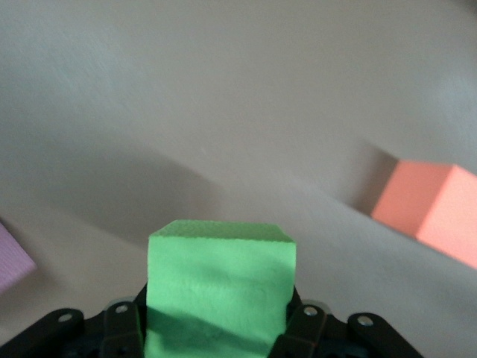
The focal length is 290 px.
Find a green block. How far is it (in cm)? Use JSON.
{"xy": [219, 287], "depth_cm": 11.8}
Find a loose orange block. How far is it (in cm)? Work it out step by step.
Location: (429, 212)
Edges: (422, 242), (459, 166)
Size in pixels = √((459 − 422)² + (242 − 166)²) = 85 px
Actual size ≈ 5.9 cm
Depth = focal length × actual size / size in pixels = 290 × 5.9 / 85 = 20.1 cm
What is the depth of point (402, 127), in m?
0.261
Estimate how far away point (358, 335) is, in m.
0.099
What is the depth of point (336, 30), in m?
0.245
